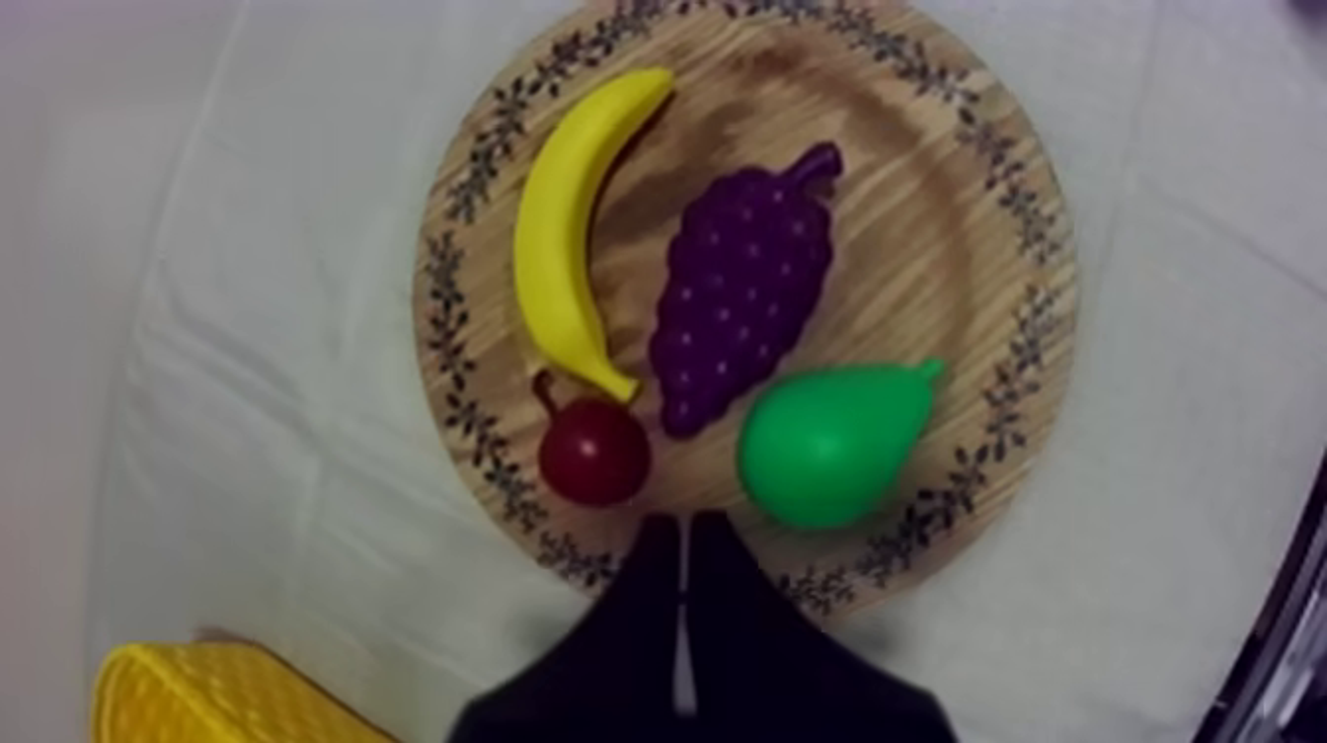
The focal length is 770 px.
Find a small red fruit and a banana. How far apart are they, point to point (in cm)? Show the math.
Small red fruit: at (597, 441), depth ~ 32.9 cm
Banana: at (591, 135), depth ~ 33.8 cm
Difference in the image plane ~ 13.9 cm
Depth difference = 33.8 - 32.9 = 0.9 cm
Distance = sqrt(difference in the image plane**2 + depth difference**2) = sqrt(13.9**2 + 0.9**2) = 13.9 cm
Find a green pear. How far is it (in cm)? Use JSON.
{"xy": [836, 421], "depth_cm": 29.1}
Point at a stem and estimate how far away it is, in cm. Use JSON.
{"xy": [818, 166], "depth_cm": 31.3}
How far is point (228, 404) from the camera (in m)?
0.438
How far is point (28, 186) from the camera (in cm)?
34.5
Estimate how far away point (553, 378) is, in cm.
37.8
